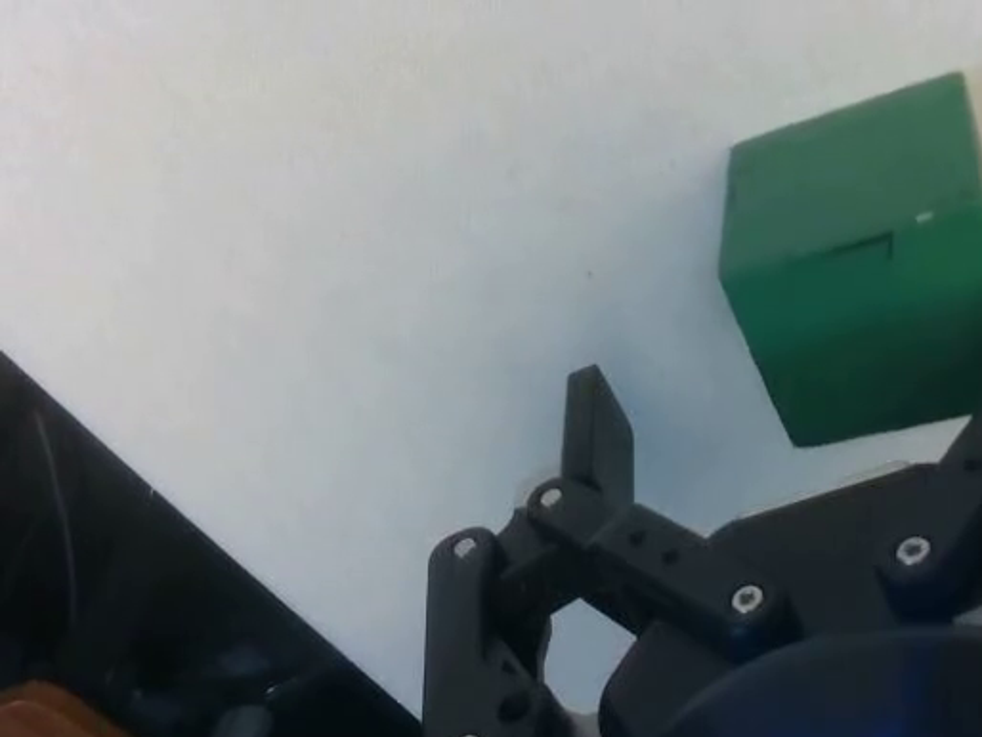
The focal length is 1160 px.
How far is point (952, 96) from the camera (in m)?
0.234
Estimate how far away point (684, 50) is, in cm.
24.3
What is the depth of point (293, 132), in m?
0.270
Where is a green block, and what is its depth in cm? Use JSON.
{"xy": [870, 258], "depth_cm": 21.5}
